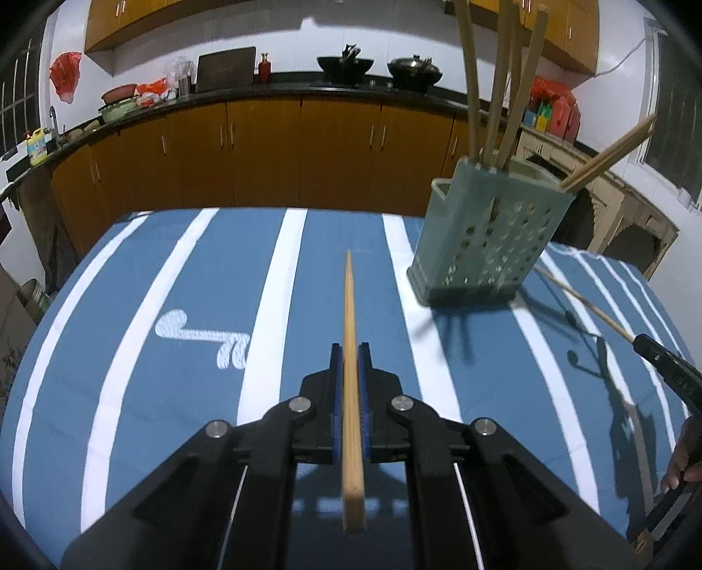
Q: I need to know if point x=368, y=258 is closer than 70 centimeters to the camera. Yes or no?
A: yes
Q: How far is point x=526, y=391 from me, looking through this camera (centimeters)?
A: Close to 18.8 centimeters.
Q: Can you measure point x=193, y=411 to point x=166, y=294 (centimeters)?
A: Approximately 13.2 centimeters.
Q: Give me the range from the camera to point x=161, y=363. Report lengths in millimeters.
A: Point x=161, y=363 sits about 175 millimeters away.
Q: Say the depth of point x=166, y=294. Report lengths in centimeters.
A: The camera is 22.8 centimeters from point x=166, y=294.
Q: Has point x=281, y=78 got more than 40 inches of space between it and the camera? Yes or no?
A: yes
